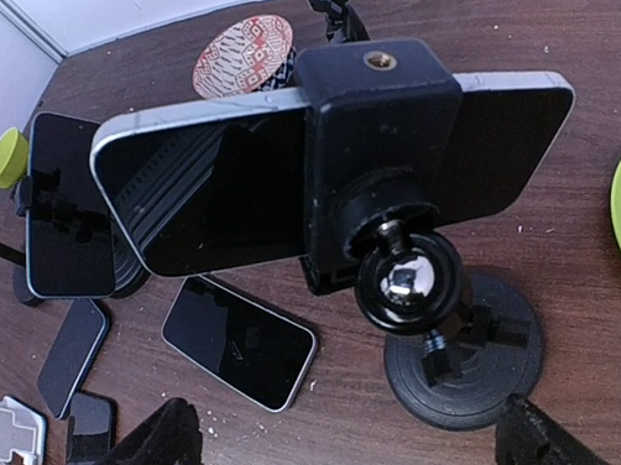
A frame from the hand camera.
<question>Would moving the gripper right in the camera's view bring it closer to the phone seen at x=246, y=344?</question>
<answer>No</answer>
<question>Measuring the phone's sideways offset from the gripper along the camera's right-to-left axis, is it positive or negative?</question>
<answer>Positive</answer>
